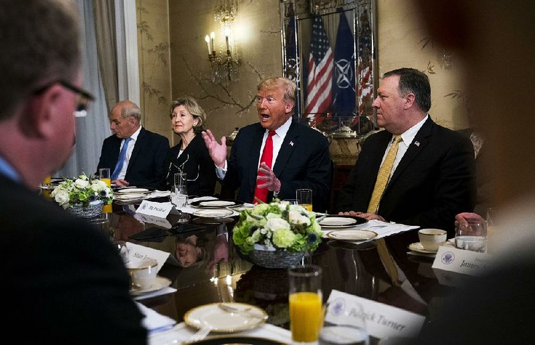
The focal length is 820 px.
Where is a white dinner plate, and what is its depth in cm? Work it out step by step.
Pixel: (225, 317)
Opposite edges: (184, 317), (267, 317)
Apparent span = 267 − 184 = 83 px
Real span ≈ 15.3 cm
Depth = focal length × real span ÷ apparent span = 820 × 15.3 ÷ 83 = 151.2 cm
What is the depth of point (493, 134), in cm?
77.6
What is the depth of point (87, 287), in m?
1.09
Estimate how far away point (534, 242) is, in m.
0.79
